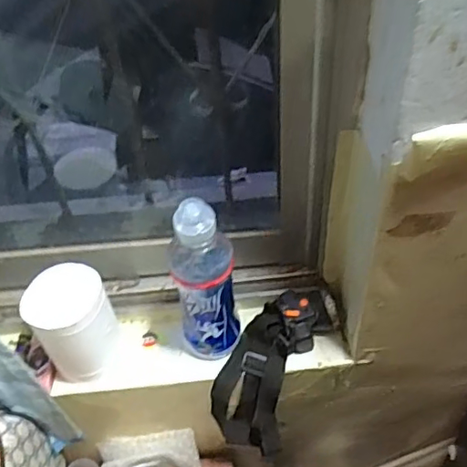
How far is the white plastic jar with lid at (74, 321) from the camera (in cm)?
62.1
